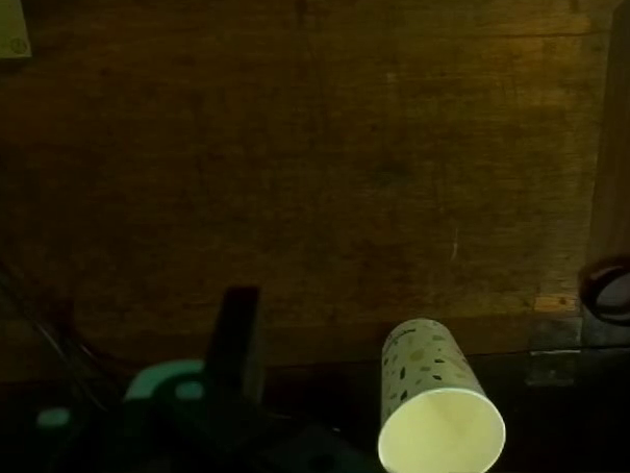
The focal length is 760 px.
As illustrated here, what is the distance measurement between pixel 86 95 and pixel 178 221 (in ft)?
0.366

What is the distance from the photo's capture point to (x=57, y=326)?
2.020 ft

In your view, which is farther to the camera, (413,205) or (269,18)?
(413,205)

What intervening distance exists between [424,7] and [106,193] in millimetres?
261

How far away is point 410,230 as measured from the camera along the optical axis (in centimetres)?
57.4

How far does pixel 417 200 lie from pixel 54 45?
0.274 metres

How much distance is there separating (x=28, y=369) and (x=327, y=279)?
0.259m

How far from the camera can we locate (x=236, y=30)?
505mm

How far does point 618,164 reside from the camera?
552 mm

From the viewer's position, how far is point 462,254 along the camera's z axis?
0.585 meters

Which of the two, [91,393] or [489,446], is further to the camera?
[91,393]

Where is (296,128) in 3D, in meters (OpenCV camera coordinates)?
(-0.013, -0.076, 0.536)

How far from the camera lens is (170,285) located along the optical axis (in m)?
0.597

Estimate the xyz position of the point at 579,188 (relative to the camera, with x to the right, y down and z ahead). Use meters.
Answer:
(0.195, -0.036, 0.560)

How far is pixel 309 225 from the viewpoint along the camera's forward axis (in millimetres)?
572

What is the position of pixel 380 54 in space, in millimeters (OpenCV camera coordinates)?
(44, -123, 512)

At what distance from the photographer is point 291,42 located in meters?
0.508

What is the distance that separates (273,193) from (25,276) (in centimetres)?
20.5

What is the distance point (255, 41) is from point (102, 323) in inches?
10.24

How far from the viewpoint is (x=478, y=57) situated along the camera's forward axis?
512 mm

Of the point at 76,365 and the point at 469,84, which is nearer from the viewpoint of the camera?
the point at 469,84
